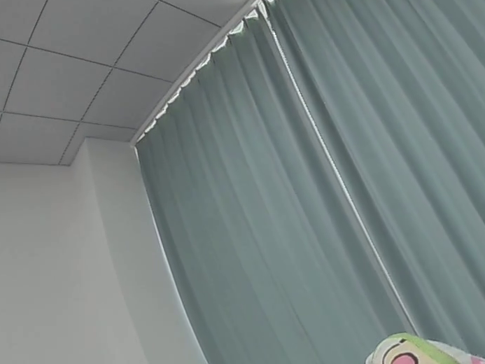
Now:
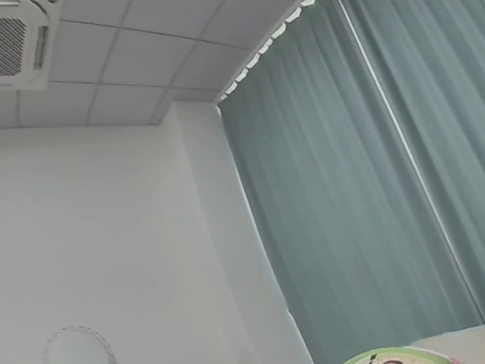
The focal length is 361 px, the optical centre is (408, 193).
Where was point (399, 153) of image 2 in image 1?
[336, 195]
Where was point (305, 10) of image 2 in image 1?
[232, 39]
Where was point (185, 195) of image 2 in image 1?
[95, 247]
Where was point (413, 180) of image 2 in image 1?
[352, 225]
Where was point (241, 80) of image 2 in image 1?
[161, 117]
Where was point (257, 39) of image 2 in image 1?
[179, 70]
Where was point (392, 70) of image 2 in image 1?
[326, 102]
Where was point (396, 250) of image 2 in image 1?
[335, 308]
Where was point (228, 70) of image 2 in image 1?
[147, 105]
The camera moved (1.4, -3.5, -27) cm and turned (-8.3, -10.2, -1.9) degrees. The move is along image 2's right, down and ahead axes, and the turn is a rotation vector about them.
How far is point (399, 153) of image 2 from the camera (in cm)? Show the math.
Match in image 1: (336, 195)
Lens distortion: small
With the camera's turn undone = (336, 195) rotated by (8.3, 10.2, 1.9) degrees = (402, 141)
Shift in y = 141 - 153 = -12 px
Pixels from centre = 141 - 193 = -52 px
Depth = (focal length · move down - pixels from centre · move ahead) / shift = (361 · (-3.5) - (-52) · (-27)) / (-12) = (-1263.5 - 1404) / (-12) = -2667.5 / (-12) = 222.3 cm
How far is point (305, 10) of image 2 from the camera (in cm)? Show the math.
Match in image 1: (232, 39)
Lens distortion: too large to triangulate
Estimated depth ≈ 252.3 cm
